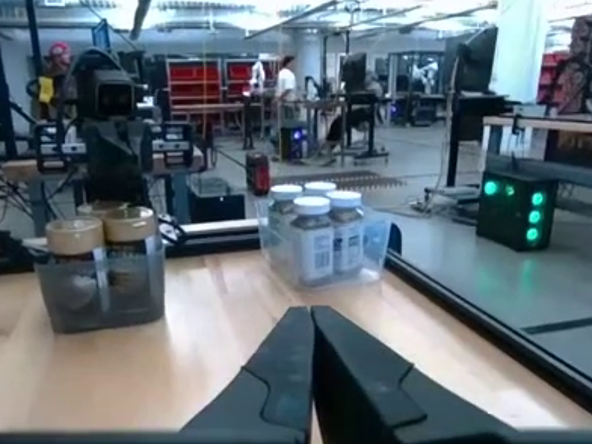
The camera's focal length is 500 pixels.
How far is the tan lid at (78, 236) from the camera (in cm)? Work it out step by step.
Real size: about 5.5 cm
Edges: (48, 239), (103, 234)
Apparent size = sqrt((103 - 48)^2 + (239 - 234)^2) = 55 px
Depth = focal length * real size / apparent size = 500 * 5.5 / 55 = 50.0 cm
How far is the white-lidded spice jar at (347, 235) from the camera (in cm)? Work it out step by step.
Real size: about 10.6 cm
Edges: (344, 190), (350, 273)
Apparent size = sqrt((350 - 344)^2 + (273 - 190)^2) = 83 px
Depth = focal length * real size / apparent size = 500 * 10.6 / 83 = 63.9 cm
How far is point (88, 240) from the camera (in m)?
0.508
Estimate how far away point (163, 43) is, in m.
4.708
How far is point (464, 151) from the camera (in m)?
4.640
